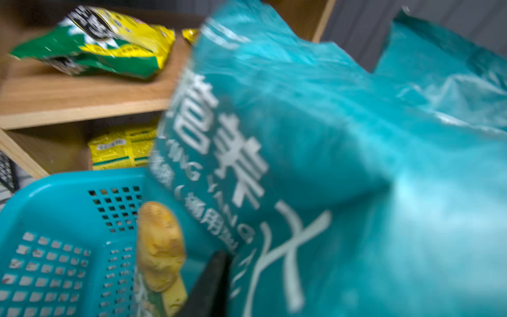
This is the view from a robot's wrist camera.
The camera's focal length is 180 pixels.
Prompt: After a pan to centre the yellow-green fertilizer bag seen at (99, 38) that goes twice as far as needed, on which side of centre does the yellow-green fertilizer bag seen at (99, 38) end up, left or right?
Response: right

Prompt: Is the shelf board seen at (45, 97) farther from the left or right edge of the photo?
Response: right

